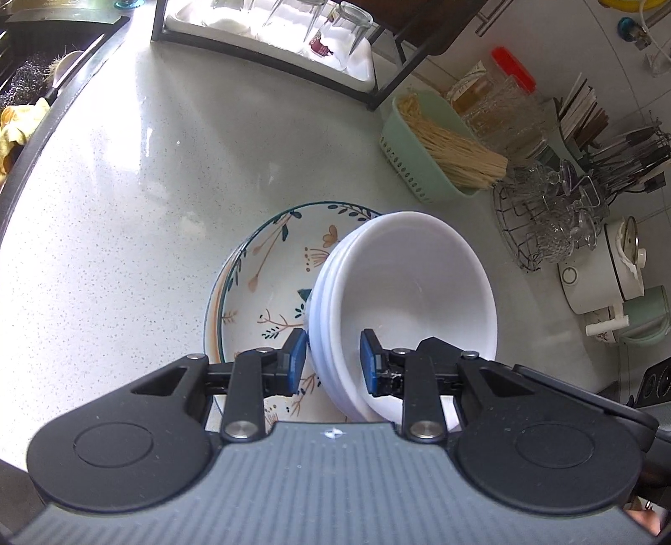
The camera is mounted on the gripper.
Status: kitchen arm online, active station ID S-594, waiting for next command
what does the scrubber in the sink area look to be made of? metal wire, like steel wool
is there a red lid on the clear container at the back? Yes, the clear container has a red lid.
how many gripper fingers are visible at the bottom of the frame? two
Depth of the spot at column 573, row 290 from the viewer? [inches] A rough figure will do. 20
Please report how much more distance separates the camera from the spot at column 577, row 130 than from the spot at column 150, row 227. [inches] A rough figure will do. 10
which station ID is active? The active station ID is S-594.
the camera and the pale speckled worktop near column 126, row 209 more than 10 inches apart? no
